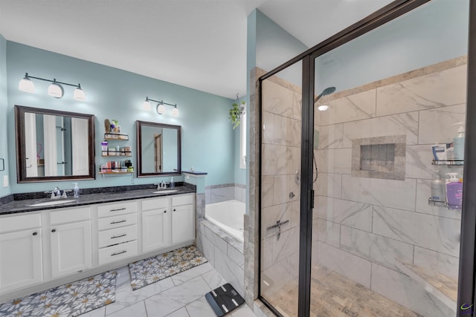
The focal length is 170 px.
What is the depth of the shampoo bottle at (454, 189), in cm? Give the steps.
Edge pixels: (454, 172), (454, 209)
Actual size ~ 25.4 cm
Apparent size = 209 - 172 = 37 px
Distance = focal length * actual size / apparent size = 170 * 25.4 / 37 = 116.7 cm
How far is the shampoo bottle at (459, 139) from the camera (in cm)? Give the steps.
Edge pixels: (458, 122), (458, 160)
Actual size ~ 25.7 cm
Apparent size = 160 - 122 = 38 px
Distance = focal length * actual size / apparent size = 170 * 25.7 / 38 = 115.0 cm
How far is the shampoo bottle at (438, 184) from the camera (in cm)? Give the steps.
Edge pixels: (437, 170), (437, 201)
Actual size ~ 23.4 cm
Apparent size = 201 - 170 = 31 px
Distance = focal length * actual size / apparent size = 170 * 23.4 / 31 = 128.3 cm
